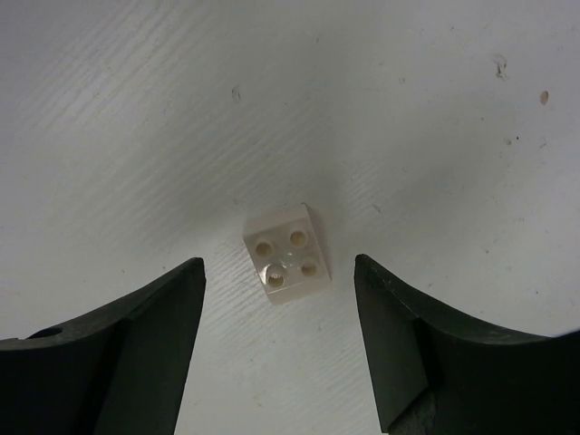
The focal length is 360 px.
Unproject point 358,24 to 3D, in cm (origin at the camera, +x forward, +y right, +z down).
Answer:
(15.4, 2.9, -8.5)

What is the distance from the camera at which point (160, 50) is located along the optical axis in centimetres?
15.4

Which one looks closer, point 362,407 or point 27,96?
point 27,96

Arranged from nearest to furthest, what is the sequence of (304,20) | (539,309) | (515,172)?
(304,20), (515,172), (539,309)

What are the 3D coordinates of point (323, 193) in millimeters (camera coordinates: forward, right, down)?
(178, 16, -13)

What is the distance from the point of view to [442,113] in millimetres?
168

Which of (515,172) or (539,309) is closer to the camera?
(515,172)

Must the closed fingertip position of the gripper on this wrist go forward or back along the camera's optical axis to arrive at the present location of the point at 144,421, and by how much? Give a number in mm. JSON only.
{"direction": "back", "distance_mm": 61}

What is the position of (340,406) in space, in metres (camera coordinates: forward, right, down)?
(0.225, 0.031, 0.118)

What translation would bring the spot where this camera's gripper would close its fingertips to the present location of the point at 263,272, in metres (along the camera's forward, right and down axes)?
(0.018, -0.008, 0.005)

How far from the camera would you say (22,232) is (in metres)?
0.178

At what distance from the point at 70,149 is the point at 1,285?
8.7cm

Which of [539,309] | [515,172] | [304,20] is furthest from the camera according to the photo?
[539,309]

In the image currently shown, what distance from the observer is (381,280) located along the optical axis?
0.367 ft

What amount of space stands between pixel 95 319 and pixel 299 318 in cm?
13.2

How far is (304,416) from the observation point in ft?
0.743

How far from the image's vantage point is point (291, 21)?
152 millimetres

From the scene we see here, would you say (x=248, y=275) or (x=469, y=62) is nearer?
(x=469, y=62)

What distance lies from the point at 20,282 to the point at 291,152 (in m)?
0.158

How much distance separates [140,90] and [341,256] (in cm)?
12.6

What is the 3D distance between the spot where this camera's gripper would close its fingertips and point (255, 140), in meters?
0.061

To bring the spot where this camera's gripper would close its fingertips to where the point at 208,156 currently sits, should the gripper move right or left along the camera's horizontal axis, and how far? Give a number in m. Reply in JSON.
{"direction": "left", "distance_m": 0.034}

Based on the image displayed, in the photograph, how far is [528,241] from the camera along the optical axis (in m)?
0.192

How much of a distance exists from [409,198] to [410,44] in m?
0.071

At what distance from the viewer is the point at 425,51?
0.520 feet

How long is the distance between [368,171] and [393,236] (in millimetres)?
38

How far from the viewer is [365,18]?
0.153 meters
